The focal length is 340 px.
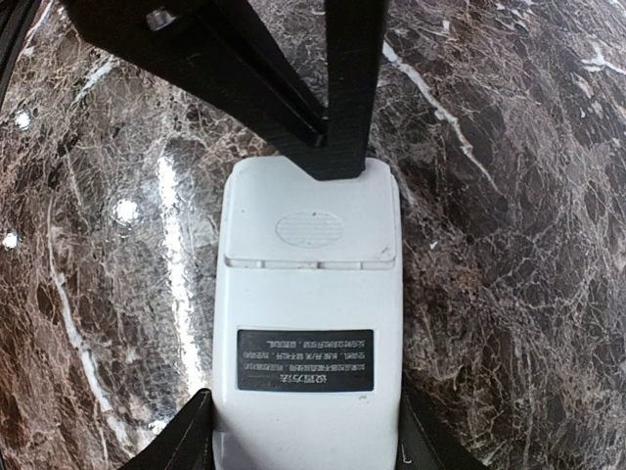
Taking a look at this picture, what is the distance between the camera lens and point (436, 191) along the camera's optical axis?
0.112 metres

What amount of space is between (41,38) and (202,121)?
0.167 metres

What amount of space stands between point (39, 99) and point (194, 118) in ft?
0.356

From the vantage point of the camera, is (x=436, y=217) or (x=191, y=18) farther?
(x=436, y=217)

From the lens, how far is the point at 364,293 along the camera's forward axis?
8.9 cm

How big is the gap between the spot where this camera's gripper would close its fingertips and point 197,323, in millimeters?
44

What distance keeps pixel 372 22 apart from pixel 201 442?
0.105m

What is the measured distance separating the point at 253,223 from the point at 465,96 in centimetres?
10.2

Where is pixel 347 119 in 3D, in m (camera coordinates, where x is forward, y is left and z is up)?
(0.074, -0.010, 0.027)

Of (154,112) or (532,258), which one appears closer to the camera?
(532,258)

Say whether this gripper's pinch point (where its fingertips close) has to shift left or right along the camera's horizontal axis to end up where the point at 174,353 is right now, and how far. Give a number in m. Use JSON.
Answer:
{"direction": "left", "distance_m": 0.044}

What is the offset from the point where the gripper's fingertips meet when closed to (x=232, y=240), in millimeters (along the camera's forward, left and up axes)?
(1, 21, 51)

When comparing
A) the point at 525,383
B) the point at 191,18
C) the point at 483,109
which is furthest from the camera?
the point at 483,109

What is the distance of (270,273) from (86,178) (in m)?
0.095

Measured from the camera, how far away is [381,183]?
0.323 feet

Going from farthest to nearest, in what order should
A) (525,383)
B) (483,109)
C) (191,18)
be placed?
1. (483,109)
2. (525,383)
3. (191,18)

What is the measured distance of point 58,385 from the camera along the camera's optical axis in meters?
0.101

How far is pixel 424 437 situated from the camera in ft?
0.228

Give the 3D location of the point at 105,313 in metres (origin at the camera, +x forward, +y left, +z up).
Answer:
(0.108, 0.074, -0.029)

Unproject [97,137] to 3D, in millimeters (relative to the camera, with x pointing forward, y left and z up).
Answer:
(126, 92, 44)

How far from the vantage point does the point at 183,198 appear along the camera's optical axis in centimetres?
11.6

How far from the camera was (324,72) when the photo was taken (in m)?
0.126

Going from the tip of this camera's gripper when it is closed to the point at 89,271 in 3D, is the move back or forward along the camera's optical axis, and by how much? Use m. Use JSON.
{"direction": "forward", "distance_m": 0.018}

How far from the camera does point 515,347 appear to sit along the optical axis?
9.8cm

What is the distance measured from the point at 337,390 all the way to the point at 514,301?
7.1 cm

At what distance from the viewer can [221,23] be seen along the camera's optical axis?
0.242 feet
